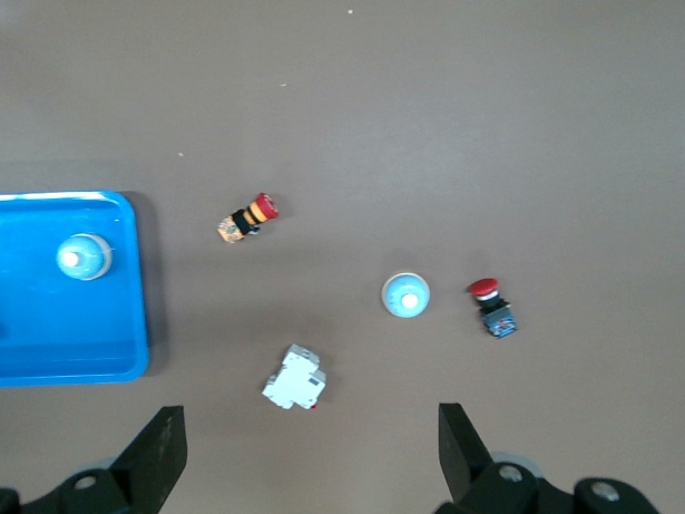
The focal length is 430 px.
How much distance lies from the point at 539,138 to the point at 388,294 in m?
0.296

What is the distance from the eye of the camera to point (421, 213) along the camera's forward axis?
0.598m

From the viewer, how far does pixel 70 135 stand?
576 mm

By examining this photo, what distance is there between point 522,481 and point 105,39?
0.673 m

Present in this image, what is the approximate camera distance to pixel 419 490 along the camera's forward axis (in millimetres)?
654

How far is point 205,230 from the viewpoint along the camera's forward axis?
1.957 ft

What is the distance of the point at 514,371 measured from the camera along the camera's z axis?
0.630 metres

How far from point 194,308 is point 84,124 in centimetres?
29.0

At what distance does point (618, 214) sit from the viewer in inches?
23.61

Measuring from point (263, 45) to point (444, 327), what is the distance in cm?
45.9

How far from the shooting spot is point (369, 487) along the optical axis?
0.652m

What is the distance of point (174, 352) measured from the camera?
0.620 meters

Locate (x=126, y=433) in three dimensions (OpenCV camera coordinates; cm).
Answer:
(-32.2, 26.2, 63.6)

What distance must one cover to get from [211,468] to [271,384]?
7.21 inches

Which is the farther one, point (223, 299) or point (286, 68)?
point (223, 299)

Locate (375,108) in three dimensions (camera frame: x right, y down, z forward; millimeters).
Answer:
(45, -199, 577)

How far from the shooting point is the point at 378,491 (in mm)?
653

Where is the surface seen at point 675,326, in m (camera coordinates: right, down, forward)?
(0.483, 0.100, 0.622)

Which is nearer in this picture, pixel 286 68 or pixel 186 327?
pixel 286 68

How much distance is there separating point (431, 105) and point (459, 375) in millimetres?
383
